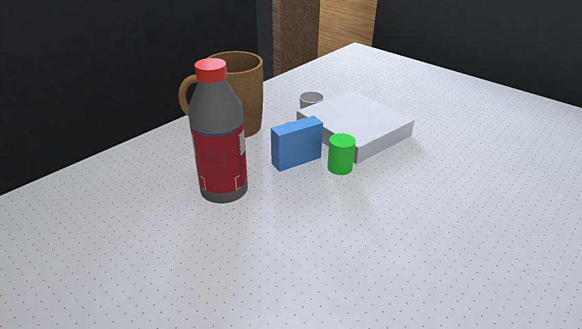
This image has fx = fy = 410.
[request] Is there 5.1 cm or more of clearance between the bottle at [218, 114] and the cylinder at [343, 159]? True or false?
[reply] True
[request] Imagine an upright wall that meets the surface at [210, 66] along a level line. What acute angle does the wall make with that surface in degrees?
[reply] 90
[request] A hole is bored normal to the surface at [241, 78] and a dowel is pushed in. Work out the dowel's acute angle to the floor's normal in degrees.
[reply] 90
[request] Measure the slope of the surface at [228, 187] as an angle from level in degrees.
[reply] 90
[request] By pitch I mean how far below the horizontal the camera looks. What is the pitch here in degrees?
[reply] 36
